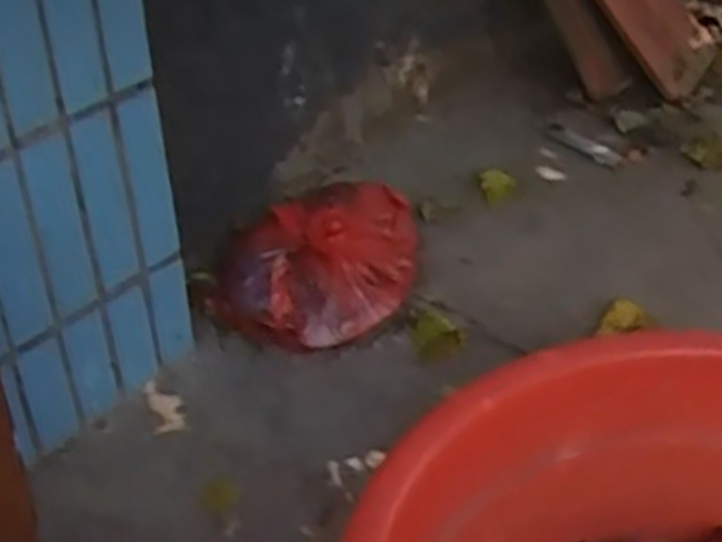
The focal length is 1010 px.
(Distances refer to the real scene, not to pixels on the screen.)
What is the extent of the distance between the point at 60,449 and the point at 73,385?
2.67 inches

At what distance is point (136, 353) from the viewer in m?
1.087

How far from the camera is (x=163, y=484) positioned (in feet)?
3.335

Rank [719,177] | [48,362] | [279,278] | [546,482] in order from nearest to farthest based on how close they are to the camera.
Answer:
[546,482] < [48,362] < [279,278] < [719,177]

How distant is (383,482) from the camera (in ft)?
2.416

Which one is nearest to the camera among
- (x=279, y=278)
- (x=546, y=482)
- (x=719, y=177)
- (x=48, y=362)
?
(x=546, y=482)

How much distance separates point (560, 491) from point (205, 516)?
33.5cm

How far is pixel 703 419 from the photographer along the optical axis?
2.832ft

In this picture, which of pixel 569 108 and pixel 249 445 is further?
pixel 569 108

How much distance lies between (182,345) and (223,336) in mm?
53

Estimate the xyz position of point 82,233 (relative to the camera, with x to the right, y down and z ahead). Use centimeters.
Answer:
(-27.9, -3.7, 100.0)

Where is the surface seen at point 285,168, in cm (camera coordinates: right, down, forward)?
(-9.9, -13.3, 130.8)

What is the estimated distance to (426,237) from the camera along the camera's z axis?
1.269 metres

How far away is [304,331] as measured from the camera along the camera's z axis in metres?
1.143

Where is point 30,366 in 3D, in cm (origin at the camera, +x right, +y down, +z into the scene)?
(-33.0, 9.5, 99.5)

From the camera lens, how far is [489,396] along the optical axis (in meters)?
0.816

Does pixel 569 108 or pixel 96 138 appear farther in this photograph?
pixel 569 108

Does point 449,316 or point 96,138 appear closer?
point 96,138

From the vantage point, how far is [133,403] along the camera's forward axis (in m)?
1.092

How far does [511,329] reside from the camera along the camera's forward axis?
1.212 m

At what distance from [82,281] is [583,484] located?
1.734 feet

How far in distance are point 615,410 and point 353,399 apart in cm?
31.1

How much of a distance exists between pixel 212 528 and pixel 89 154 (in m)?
0.377
